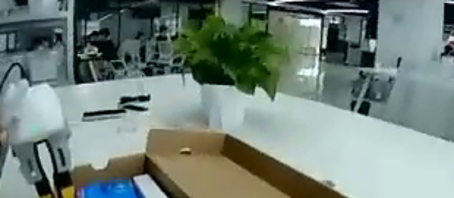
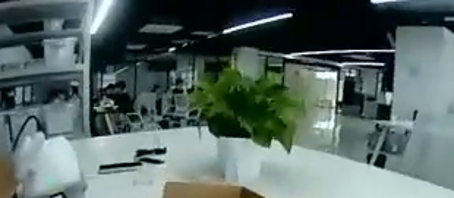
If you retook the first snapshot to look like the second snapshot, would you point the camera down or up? Up.
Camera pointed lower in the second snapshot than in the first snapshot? No.
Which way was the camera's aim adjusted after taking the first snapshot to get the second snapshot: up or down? Up.
